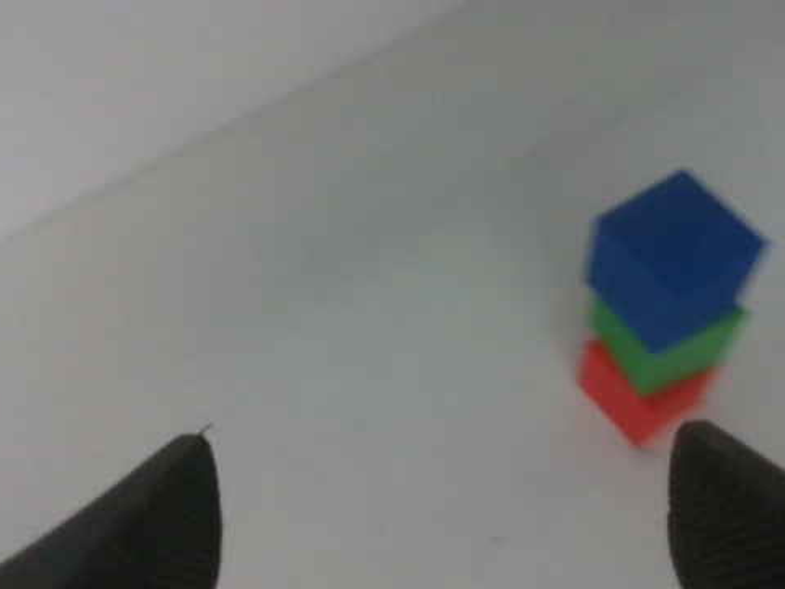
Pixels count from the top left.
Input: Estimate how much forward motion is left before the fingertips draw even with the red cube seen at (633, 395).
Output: ~24.4 cm.
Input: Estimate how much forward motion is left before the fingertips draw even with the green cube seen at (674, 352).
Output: ~21.6 cm.
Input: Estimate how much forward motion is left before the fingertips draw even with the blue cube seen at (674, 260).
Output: ~19.8 cm.
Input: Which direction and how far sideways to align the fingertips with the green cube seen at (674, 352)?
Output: Right: 11.7 cm.
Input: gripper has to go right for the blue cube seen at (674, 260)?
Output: Yep.
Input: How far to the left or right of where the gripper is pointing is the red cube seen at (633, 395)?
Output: Right: 10.9 cm.
